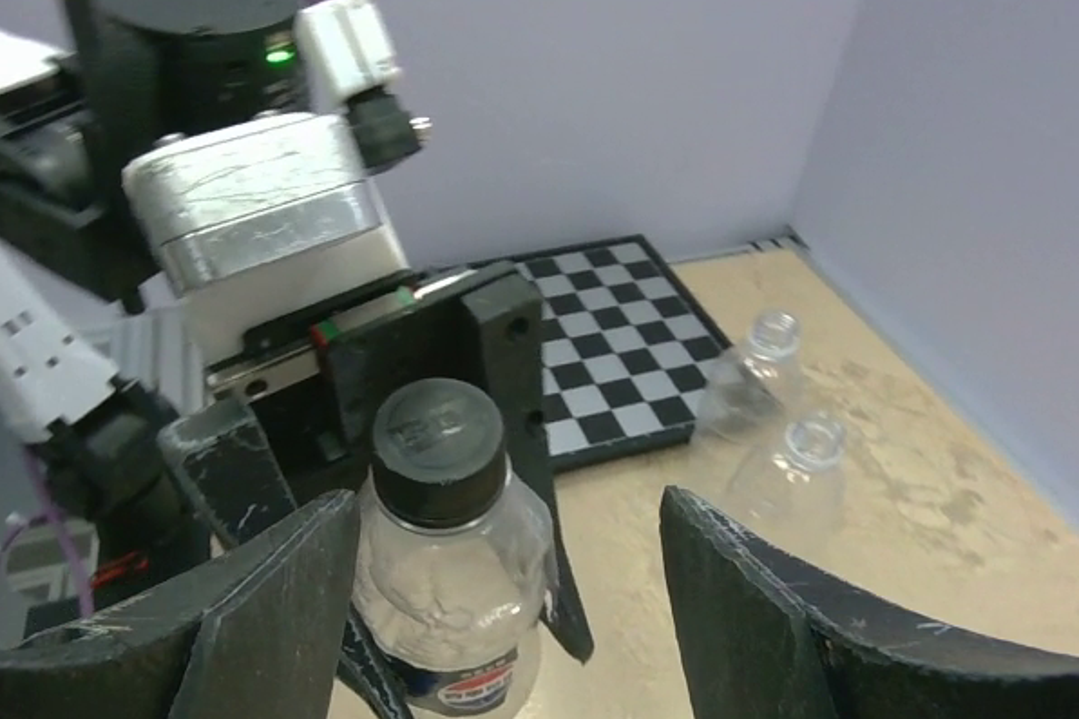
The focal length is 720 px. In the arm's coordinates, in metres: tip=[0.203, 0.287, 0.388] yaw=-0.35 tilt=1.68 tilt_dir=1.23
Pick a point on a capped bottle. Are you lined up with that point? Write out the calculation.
Capped bottle: at (455, 607)
Where the gripper would land if lowered vertically: (505, 653)
Gap right in the image ≈ -0.013 m
Gap up in the image ≈ 0.002 m
Image right, in the arm's axes = (cos(yaw), sin(yaw)) = (cos(-0.35), sin(-0.35)) = (0.939, -0.343)
Image up, in the arm's axes = (-sin(yaw), cos(yaw)) = (0.343, 0.939)
Move = gap right × image right + gap up × image up = -0.013 × (0.939, -0.343) + 0.002 × (0.343, 0.939) = (-0.012, 0.006) m
New position = tip + move = (0.203, 0.287) + (-0.012, 0.006) = (0.191, 0.293) m
Length of the move = √((-0.012)² + 0.006²) = 0.013 m
Lined up (within 0.02 m)? 0.013 < 0.02, so yes
